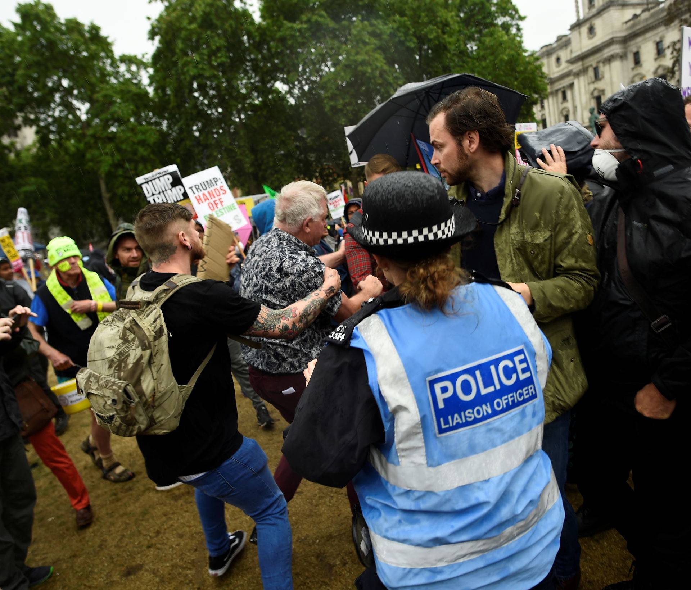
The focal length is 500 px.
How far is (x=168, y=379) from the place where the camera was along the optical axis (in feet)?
6.85

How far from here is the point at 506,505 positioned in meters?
1.32

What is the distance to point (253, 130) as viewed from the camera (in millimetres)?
24641

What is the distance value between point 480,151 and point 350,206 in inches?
169

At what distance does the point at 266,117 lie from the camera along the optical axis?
24875mm

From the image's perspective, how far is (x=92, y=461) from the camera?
16.5 ft

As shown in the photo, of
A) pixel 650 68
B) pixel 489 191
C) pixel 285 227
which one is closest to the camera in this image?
pixel 489 191

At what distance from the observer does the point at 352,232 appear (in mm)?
1571

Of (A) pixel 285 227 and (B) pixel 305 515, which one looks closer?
(A) pixel 285 227

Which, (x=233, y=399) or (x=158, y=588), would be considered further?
(x=158, y=588)

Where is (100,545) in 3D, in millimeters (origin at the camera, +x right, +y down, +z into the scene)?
(-1778, 1822, 3658)

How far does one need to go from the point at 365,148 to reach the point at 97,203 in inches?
1218

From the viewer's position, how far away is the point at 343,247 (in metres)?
3.50

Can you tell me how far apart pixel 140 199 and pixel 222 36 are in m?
8.80

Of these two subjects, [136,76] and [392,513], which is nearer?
[392,513]

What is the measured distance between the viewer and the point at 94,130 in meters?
24.7

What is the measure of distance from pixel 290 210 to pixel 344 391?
1713mm

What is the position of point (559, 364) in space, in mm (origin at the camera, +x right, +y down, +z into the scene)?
(864, 283, 2031)

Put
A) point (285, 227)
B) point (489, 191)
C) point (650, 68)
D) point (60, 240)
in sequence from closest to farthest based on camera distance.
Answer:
point (489, 191) < point (285, 227) < point (60, 240) < point (650, 68)

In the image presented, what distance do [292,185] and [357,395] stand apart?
1.86 m

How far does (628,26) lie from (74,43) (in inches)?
2283

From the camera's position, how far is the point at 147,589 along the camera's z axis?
311 cm

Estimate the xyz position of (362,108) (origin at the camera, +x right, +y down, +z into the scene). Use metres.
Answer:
(0.75, -8.25, 22.20)
